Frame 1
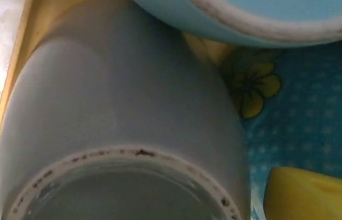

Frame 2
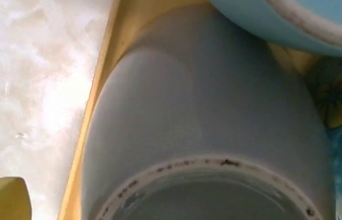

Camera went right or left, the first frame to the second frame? left
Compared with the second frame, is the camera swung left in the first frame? no
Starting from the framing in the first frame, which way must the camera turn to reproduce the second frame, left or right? left
